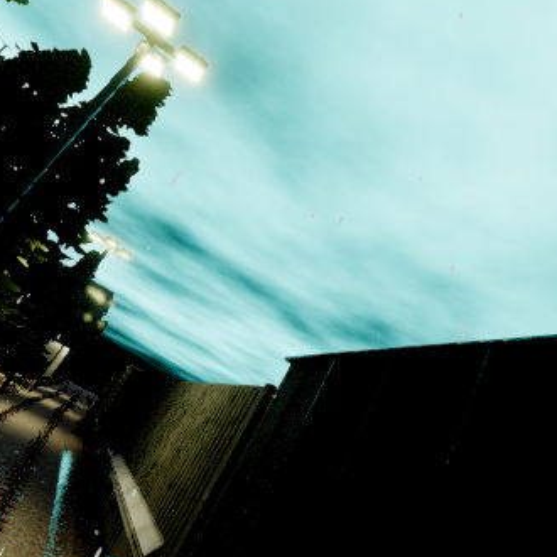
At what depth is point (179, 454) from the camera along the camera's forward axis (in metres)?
10.5

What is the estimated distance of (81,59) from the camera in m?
20.4

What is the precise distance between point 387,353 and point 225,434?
4.81 m

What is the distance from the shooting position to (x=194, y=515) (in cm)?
741

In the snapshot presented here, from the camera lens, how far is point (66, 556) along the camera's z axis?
12.3 meters

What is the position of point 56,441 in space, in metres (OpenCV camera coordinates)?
(-10.34, 7.72, 28.97)

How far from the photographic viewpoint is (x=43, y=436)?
27430mm

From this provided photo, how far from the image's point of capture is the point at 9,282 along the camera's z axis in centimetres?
2994

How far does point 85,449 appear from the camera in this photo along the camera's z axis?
1204 inches

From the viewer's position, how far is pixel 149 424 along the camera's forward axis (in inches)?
629

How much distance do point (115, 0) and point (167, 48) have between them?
4.31 feet

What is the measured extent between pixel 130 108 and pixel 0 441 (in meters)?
17.8

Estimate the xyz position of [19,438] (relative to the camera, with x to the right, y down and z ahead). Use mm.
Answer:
(-10001, 6227, 24156)

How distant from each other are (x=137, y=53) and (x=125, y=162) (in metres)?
30.6

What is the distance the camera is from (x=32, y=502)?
15.2 meters

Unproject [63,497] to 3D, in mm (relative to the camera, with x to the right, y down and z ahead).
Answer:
(-6112, 6369, 17762)
